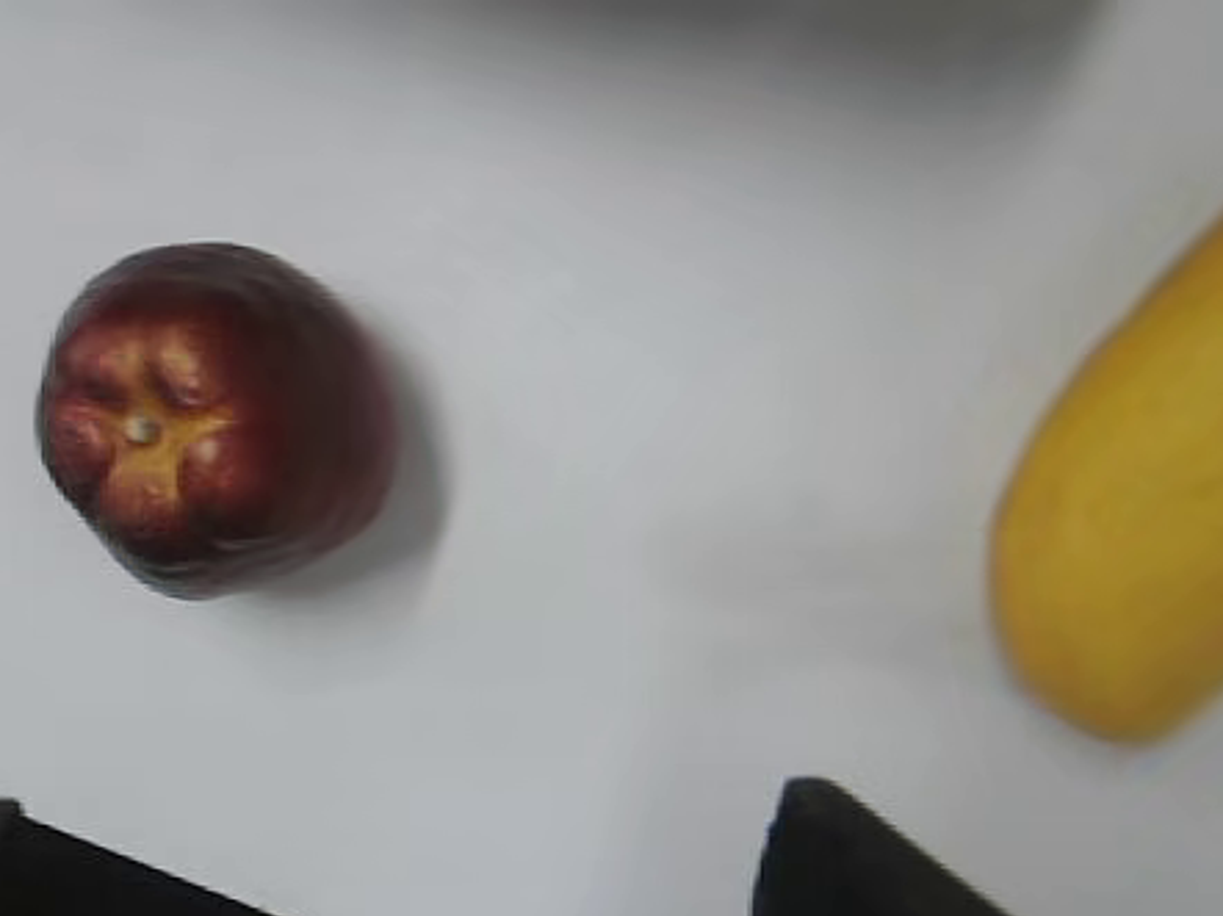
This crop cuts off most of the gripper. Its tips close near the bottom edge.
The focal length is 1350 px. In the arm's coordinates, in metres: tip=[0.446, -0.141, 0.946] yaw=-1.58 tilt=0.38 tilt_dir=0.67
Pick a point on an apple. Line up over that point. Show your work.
Apple: pixel (217, 430)
Spot straight below the gripper: (594, 612)
Error right in the picture: about -0.062 m
Error up in the picture: about 0.041 m
Picture right, in the arm's axes = (cos(yaw), sin(yaw)) = (cos(-1.58), sin(-1.58)) = (-0.009, -1.000)
Picture up, in the arm's axes = (-sin(yaw), cos(yaw)) = (1.000, -0.009)
Move = error right * picture right + error up * picture up = -0.062 * (-0.009, -1.000) + 0.041 * (1.000, -0.009) = (0.042, 0.062) m
Target = tip + move = (0.446, -0.141) + (0.042, 0.062) = (0.488, -0.079) m
Length of the move = sqrt(0.042^2 + 0.062^2) = 0.075 m
Lined up to begin with (within 0.02 m)? 0.075 >= 0.02, so no
